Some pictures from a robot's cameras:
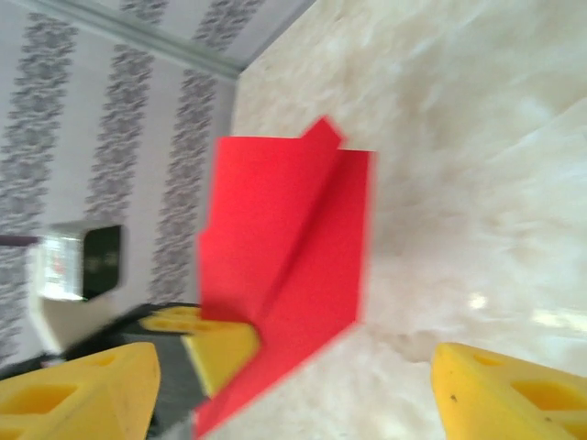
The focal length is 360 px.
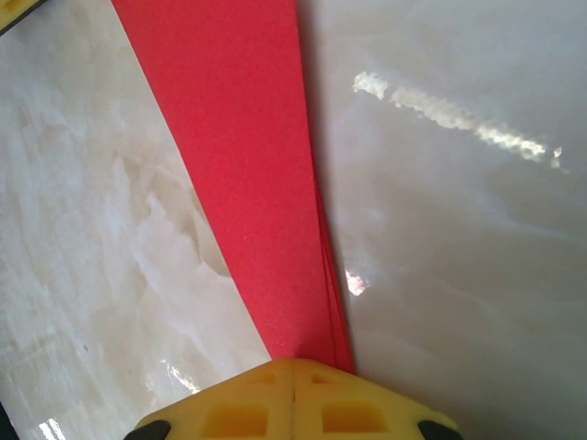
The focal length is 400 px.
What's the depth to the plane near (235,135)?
0.085 m.
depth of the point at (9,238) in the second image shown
0.223 m.
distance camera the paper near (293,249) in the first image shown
0.188 m.
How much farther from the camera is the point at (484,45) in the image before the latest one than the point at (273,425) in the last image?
0.206 m.
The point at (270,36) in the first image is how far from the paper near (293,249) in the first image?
0.598 m.
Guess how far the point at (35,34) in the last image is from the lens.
0.152 m.
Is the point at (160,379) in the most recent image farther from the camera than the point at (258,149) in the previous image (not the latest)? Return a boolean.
False
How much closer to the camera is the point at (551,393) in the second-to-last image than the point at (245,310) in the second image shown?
0.029 m.
